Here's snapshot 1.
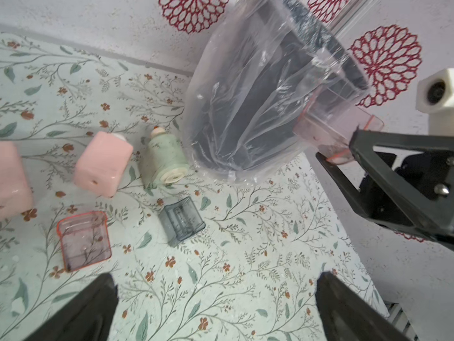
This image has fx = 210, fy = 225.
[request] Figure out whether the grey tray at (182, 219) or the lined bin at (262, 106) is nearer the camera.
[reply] The lined bin is closer.
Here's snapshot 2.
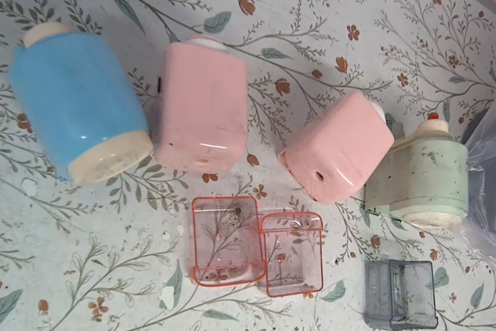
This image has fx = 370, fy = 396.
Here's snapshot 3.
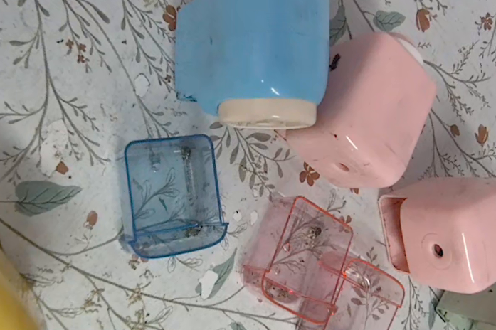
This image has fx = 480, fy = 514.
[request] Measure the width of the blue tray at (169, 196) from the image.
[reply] I'd say 57 mm.
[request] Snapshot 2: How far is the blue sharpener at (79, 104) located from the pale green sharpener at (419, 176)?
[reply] Somewhere around 239 mm.
